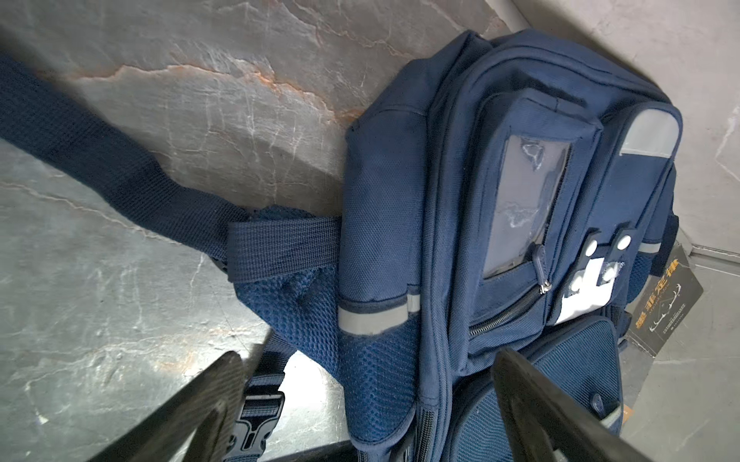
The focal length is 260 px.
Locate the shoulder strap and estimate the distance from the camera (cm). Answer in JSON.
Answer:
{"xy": [100, 159], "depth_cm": 10.0}

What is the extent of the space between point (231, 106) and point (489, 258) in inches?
6.19

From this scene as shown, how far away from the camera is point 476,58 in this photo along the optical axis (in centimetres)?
12.6

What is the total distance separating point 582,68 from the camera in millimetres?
151

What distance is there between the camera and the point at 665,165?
23.9 cm

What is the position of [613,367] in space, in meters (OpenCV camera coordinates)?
(0.254, 0.143, 0.269)

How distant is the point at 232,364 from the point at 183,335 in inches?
2.70

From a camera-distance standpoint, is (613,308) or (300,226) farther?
(613,308)

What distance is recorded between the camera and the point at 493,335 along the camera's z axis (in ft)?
0.550

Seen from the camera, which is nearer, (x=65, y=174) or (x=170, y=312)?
(x=65, y=174)

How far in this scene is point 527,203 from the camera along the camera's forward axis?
16.1 cm

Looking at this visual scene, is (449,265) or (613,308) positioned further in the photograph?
(613,308)

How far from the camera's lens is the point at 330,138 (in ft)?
0.474

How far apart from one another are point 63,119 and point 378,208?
126mm

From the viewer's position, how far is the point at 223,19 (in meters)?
0.115

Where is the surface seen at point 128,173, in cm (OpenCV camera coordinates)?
(-9.7, -1.8, 10.4)

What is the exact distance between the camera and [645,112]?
186 millimetres

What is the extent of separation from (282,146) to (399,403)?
5.76 inches
